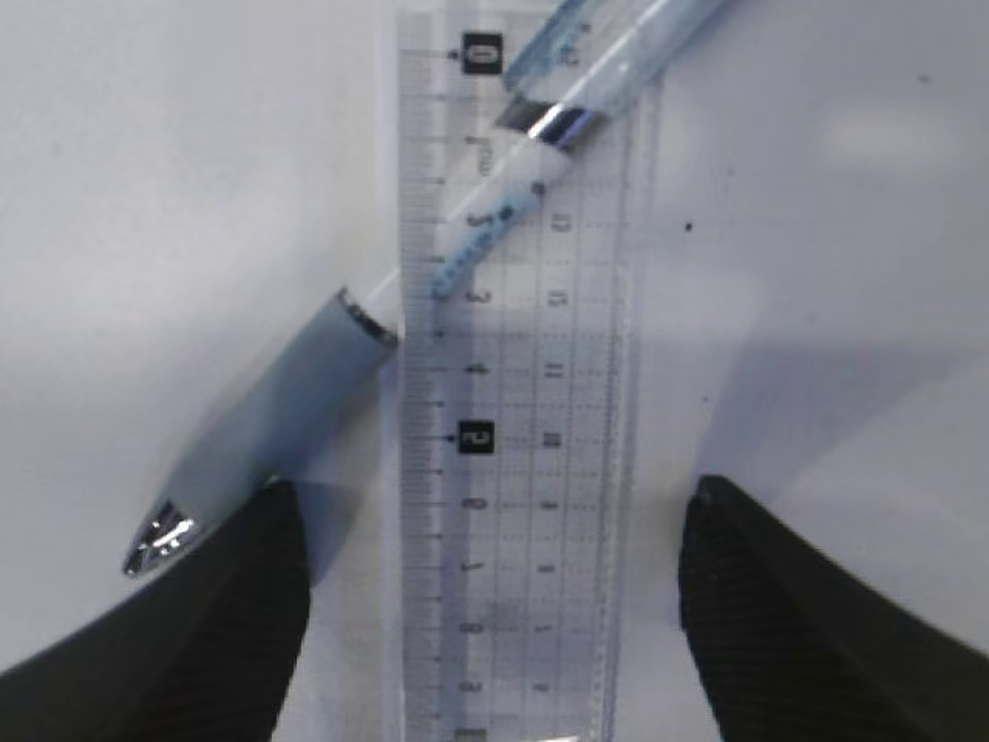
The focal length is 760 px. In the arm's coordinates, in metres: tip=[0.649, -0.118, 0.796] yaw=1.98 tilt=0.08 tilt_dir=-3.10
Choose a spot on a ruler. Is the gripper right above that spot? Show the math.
Ruler: pixel (516, 367)
Spot straight below the gripper: (490, 501)
Error right in the image ≈ 0.004 m
Error up in the image ≈ 0.024 m
Image right, in the arm's axes = (cos(yaw), sin(yaw)) = (cos(1.98), sin(1.98)) = (-0.398, 0.917)
Image up, in the arm's axes = (-sin(yaw), cos(yaw)) = (-0.917, -0.398)
Move = error right * image right + error up * image up = 0.004 * (-0.398, 0.917) + 0.024 * (-0.917, -0.398) = (-0.024, -0.006) m
New position = tip + move = (0.649, -0.118) + (-0.024, -0.006) = (0.625, -0.124) m
Length of the move = sqrt((-0.024)^2 + (-0.006)^2) = 0.025 m
Lined up (within 0.02 m)? 0.025 >= 0.02, so no
